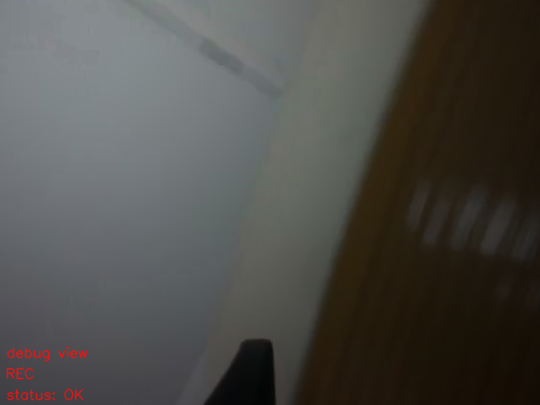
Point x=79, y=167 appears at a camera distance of 45.1 cm.
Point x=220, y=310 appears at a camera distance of 61.2 cm.
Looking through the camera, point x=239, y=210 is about 57.8 cm away.
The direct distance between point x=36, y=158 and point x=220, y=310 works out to 26.0 cm.
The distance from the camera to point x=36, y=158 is 42.6 cm.
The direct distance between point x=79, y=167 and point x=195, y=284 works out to 18.5 cm.
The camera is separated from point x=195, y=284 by 58.4 cm.
